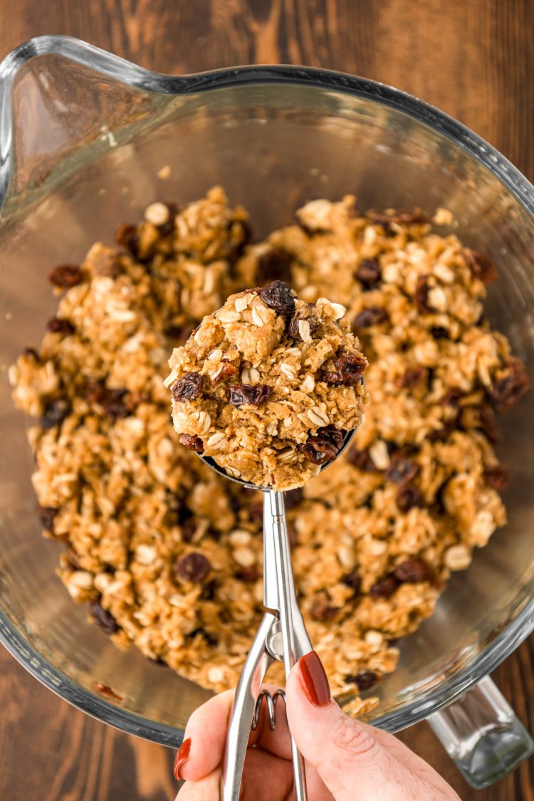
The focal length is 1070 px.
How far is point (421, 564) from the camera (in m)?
0.34
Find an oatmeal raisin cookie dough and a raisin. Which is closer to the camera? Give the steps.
Oatmeal raisin cookie dough: at (269, 386), depth ≈ 27.9 cm
Raisin: at (510, 386), depth ≈ 34.3 cm
Depths: 27.9 < 34.3
Closer: oatmeal raisin cookie dough
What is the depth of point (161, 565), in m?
0.34
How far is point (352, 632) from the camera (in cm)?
34.5
